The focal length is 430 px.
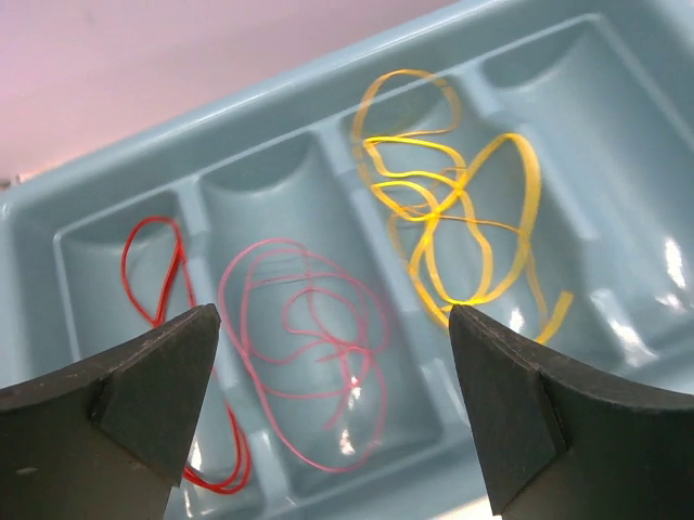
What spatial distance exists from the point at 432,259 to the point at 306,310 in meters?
0.106

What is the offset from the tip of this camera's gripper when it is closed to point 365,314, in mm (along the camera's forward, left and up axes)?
(177, -18, -21)

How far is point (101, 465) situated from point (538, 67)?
409 millimetres

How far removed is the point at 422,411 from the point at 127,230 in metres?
0.277

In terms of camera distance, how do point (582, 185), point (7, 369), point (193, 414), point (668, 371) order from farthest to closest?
point (582, 185) > point (7, 369) > point (668, 371) > point (193, 414)

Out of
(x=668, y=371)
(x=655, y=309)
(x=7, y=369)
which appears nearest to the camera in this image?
(x=668, y=371)

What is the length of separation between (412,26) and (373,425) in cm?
28.8

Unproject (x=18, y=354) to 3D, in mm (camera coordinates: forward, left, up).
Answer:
(269, 212, -57)

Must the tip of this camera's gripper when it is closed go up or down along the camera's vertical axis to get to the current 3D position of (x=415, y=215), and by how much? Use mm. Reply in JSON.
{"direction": "up", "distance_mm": 57}

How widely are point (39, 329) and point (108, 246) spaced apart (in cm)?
9.6

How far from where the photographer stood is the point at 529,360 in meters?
0.093

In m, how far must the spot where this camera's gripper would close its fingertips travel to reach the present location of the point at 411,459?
0.154

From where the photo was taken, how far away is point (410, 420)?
29.7 cm

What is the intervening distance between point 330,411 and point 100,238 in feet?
0.776

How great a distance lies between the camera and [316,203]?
0.356m

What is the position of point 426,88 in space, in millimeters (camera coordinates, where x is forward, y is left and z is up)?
(337, -61, 142)

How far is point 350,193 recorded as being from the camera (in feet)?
0.961

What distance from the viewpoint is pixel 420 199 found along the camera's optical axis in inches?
13.55

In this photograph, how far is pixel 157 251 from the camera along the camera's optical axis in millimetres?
368

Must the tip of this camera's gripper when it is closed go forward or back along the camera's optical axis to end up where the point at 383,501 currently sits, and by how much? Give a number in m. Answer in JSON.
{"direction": "forward", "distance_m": 0.073}

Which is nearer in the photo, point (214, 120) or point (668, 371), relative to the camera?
point (668, 371)

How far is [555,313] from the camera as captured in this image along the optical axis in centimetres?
29.9

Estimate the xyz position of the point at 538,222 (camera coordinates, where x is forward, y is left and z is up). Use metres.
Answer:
(0.293, -0.130, 0.030)

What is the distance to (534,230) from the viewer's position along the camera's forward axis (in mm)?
298

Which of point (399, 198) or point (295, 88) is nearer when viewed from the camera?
point (295, 88)

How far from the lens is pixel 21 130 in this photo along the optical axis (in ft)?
1.193

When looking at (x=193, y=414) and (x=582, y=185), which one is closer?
(x=193, y=414)
